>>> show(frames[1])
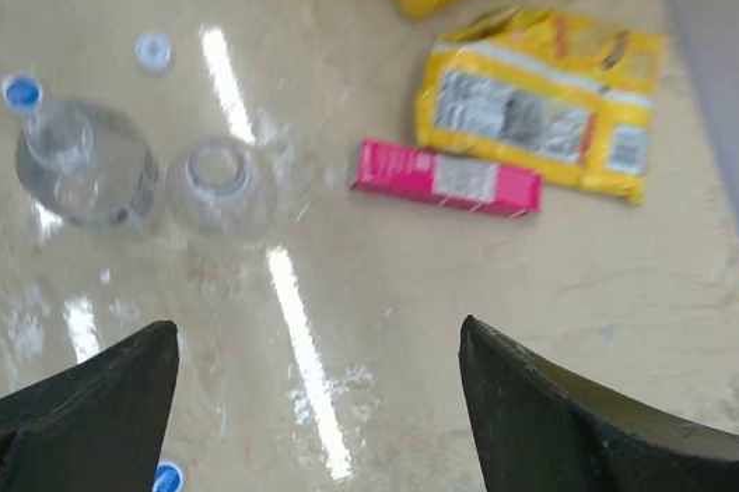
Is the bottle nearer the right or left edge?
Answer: left
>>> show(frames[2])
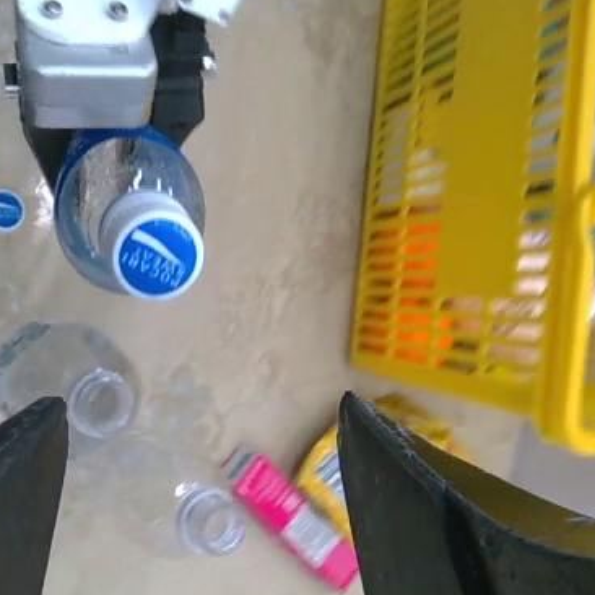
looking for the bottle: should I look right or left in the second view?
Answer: left
